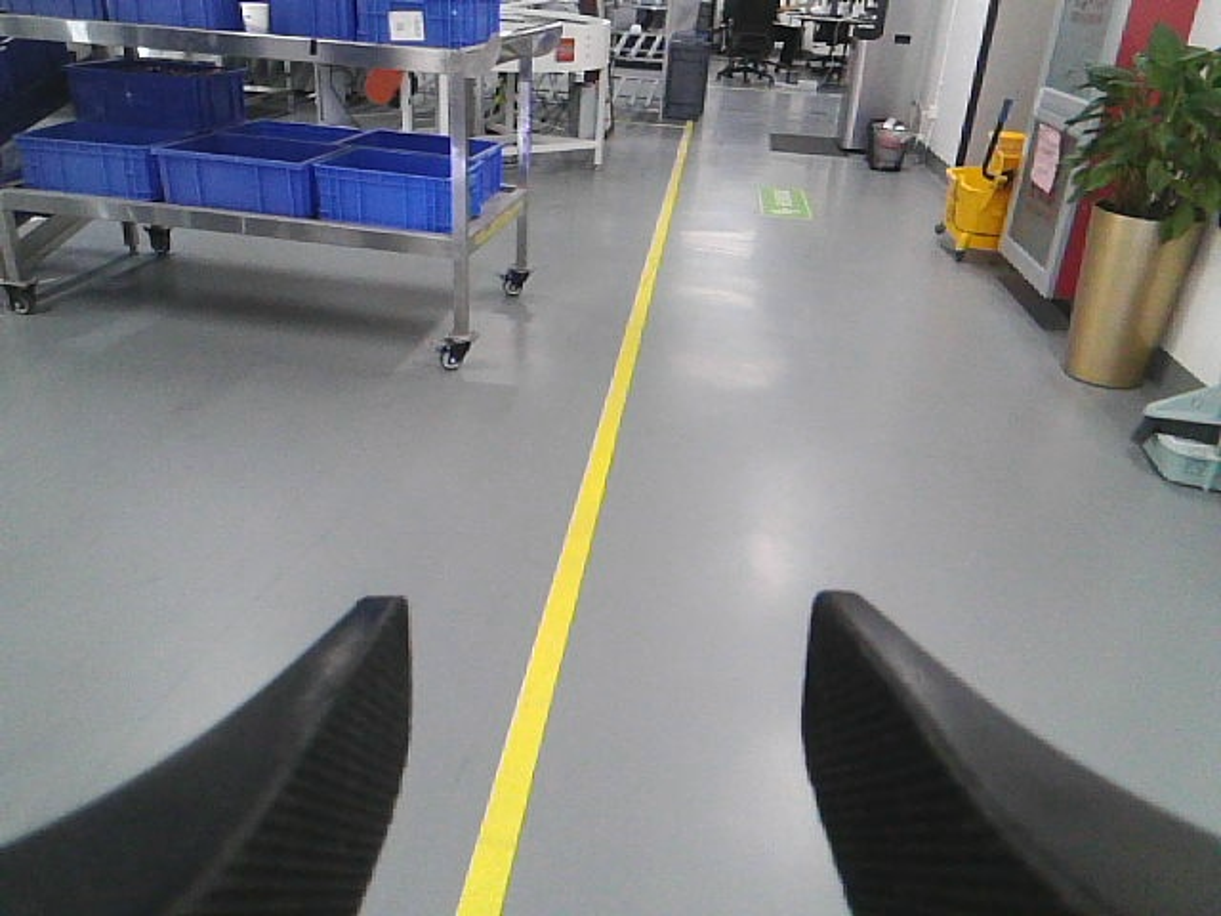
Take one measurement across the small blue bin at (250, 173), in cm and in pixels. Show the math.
Actual size ≈ 46.3 cm
Endpoints: (159, 163), (313, 180)
Size in pixels = √((313 − 159)² + (180 − 163)²) = 155 px
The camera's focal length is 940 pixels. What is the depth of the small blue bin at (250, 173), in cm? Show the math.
Distance = focal length × actual size / size in pixels = 940 × 46.3 / 155 = 280.8 cm
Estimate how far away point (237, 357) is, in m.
2.81
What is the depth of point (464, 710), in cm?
157.7
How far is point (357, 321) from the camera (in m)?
3.15
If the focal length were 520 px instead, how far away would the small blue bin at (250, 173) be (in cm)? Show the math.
Distance = focal length × actual size / size in pixels = 520 × 46.3 / 155 = 155.3 cm
